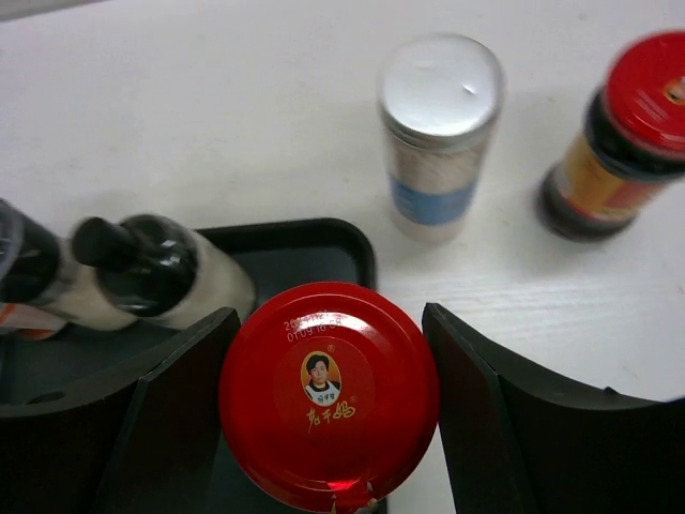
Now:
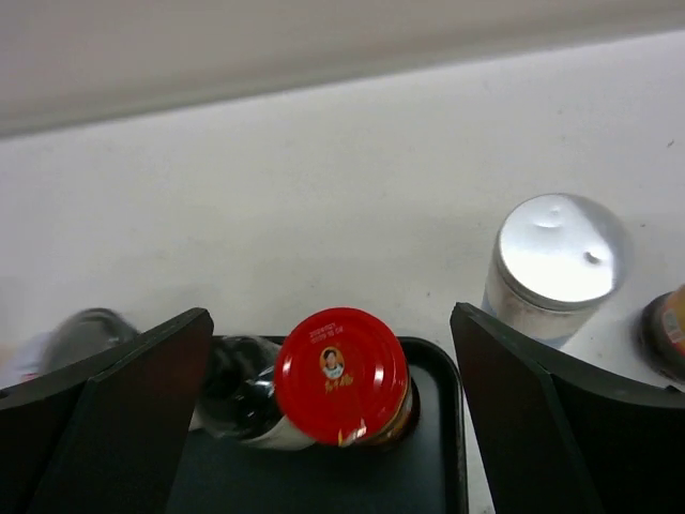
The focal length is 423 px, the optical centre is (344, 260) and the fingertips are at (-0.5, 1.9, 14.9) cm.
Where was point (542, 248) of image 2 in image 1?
[423, 87]
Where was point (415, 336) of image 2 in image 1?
[331, 217]
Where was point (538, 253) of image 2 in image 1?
[420, 92]
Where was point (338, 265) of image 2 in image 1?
[257, 159]
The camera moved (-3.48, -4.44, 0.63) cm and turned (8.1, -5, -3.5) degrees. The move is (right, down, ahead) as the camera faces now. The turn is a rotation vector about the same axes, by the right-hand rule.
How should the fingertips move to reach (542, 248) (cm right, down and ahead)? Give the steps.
In image 1: (423, 87)
Lens distortion: small
With the camera's turn undone = (423, 87) rotated by (-8.1, 5, 3.5) degrees = (466, 157)
Shift in y = 157 - 248 = -91 px
Pixels from centre = 157 - 260 = -103 px
Depth = (focal length * move down - pixels from centre * move ahead) / shift = (423 * (-4.44) - (-103) * 0.63) / (-91) = (-1878.12 - (-64.89)) / (-91) = -1813.23 / (-91) = 19.9 cm
Right of the camera = (x - centre x) * depth / focal length = (542 - 344) * 19.9 / 423 = 9.3 cm
Down from the camera = (y - centre y) * depth / focal length = (248 - 260) * 19.9 / 423 = -0.6 cm
From the fingertips = (right, down, depth) - fingertips = (9.3, -0.6, 19.9) - (-0.5, 1.9, 14.9) = (9.8, -2.5, 5.0) cm
Between the fingers? no
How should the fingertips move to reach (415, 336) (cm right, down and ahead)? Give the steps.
In image 1: (331, 217)
Lens distortion: small
With the camera's turn undone = (331, 217) rotated by (-8.1, 5, 3.5) degrees = (369, 277)
Shift in y = 277 - 336 = -59 px
Pixels from centre = 277 - 260 = 17 px
Depth = (focal length * move down - pixels from centre * move ahead) / shift = (423 * (-4.44) - 17 * 0.63) / (-59) = (-1878.12 - 10.71) / (-59) = -1888.83 / (-59) = 32.0 cm
Right of the camera = (x - centre x) * depth / focal length = (415 - 344) * 32.0 / 423 = 5.4 cm
Down from the camera = (y - centre y) * depth / focal length = (336 - 260) * 32.0 / 423 = 5.7 cm
From the fingertips = (right, down, depth) - fingertips = (5.4, 5.7, 32.0) - (-0.5, 1.9, 14.9) = (5.9, 3.8, 17.1) cm
Between the fingers? no
